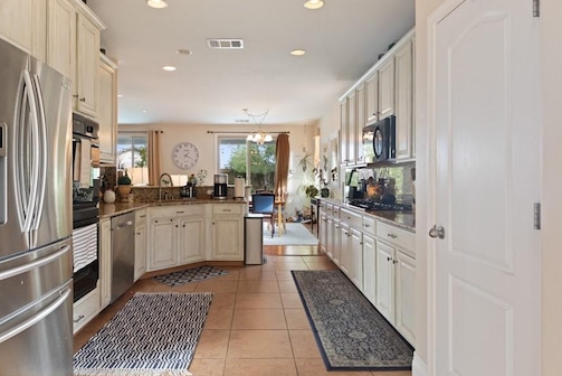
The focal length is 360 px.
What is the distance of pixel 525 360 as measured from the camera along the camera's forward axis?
4.45 feet

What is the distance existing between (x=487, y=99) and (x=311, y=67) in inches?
141

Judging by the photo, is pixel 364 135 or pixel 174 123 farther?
pixel 174 123

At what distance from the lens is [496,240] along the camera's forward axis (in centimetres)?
151

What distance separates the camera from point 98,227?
2824 mm

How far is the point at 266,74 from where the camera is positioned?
16.8 ft

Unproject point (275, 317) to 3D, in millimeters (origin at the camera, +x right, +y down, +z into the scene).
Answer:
(-55, 1100, 3041)

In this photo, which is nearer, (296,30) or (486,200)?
(486,200)

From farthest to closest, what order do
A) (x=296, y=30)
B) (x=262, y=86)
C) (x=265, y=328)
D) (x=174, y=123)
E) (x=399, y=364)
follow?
(x=174, y=123) → (x=262, y=86) → (x=296, y=30) → (x=265, y=328) → (x=399, y=364)

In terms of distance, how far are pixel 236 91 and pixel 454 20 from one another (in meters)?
4.61

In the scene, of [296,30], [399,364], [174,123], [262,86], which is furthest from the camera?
[174,123]

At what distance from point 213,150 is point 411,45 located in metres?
7.00

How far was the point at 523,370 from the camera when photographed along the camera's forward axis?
1364mm

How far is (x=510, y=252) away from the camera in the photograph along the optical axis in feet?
4.70

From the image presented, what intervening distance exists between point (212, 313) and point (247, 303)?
40cm

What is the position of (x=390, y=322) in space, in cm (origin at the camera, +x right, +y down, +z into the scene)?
(83, 103, 281)

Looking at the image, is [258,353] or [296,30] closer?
[258,353]

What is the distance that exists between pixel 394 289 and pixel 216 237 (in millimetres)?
2779

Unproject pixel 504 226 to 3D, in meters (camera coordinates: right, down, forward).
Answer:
(0.86, 0.15, 1.47)

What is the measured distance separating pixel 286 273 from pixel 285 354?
216 cm

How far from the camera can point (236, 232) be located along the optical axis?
4909mm

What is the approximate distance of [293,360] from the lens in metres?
2.28

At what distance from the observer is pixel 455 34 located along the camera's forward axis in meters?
1.79
